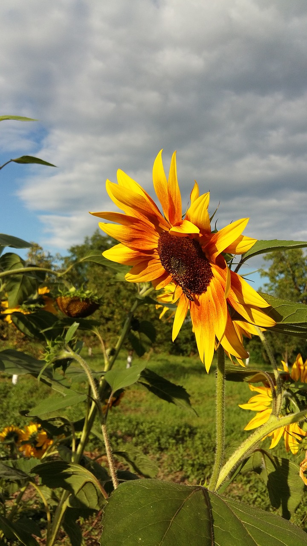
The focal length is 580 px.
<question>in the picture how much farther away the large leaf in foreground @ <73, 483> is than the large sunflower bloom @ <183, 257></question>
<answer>13.4 cm.</answer>
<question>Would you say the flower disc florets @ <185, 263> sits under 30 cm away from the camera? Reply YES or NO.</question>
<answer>NO.</answer>
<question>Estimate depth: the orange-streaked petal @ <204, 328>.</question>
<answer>43.4 cm.</answer>
